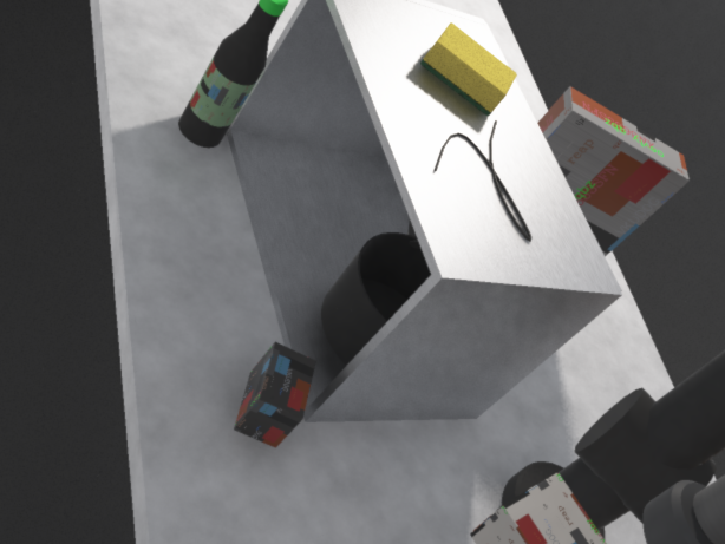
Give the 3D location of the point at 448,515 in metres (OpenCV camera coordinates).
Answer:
(0.098, 0.277, 1.057)

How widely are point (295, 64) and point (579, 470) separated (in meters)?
0.605

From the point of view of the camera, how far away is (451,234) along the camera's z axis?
90.4 centimetres

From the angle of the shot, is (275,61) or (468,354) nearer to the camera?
(468,354)

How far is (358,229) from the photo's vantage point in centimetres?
126.2

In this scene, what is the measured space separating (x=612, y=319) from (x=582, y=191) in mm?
322

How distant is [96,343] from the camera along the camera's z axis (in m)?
1.980

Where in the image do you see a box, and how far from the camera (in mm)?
(275,395), 952 mm

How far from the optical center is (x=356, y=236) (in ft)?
4.102

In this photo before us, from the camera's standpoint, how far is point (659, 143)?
1.212 meters

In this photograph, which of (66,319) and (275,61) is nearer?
(275,61)

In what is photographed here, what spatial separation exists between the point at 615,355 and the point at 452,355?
50.6 centimetres

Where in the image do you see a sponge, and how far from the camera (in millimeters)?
(469, 69), 1051 millimeters

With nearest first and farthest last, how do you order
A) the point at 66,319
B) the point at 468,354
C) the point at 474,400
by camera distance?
the point at 468,354
the point at 474,400
the point at 66,319

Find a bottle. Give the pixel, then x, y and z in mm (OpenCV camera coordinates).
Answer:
(232, 73), at (-157, -239, 1134)

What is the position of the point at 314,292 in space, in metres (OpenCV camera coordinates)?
(-0.058, 0.025, 1.147)

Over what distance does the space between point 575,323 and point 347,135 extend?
1.543 ft

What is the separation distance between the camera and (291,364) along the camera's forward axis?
3.239ft

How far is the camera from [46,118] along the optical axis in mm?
2292

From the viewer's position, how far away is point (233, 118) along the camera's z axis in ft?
3.942
